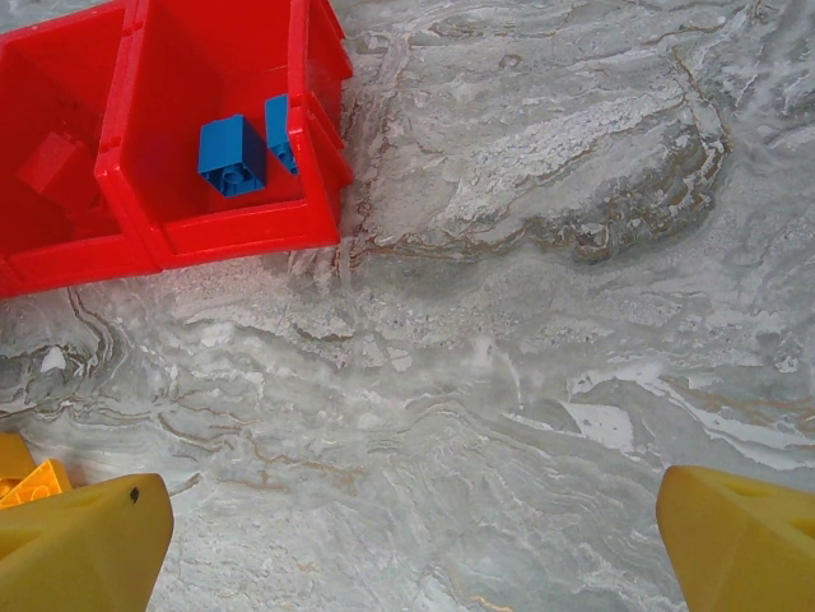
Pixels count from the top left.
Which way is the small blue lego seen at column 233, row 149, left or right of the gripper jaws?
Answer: Left.
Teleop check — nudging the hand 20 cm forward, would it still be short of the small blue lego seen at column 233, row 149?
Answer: Yes.
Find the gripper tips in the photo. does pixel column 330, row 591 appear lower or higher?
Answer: Lower.
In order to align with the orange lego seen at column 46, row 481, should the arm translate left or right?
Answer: Left.
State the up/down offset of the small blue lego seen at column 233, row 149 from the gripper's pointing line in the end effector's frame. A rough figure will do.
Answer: Up by 3 cm.
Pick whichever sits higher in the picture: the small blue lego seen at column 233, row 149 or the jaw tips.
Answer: The small blue lego seen at column 233, row 149.
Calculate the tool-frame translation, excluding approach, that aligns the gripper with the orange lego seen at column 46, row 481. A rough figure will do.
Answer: Left by 22 cm / down by 15 cm.
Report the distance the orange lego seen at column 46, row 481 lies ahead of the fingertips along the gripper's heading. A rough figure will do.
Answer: About 15 cm.
